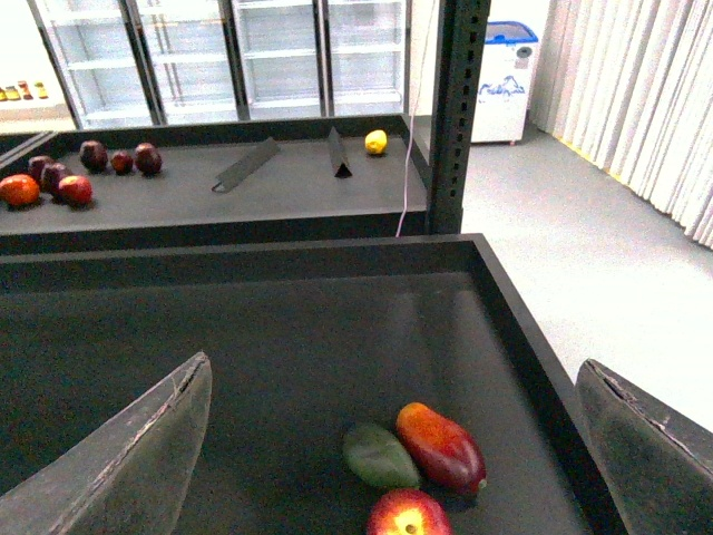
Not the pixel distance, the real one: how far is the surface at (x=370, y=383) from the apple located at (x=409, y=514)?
23.0 centimeters

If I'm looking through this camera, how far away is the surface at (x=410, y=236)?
83.6 centimeters

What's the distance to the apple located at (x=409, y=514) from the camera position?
40.7 centimeters

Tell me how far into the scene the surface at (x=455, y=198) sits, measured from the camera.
83.4 centimeters

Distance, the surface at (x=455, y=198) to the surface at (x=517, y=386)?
37.0 centimeters

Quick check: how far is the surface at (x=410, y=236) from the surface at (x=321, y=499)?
49.5 centimeters

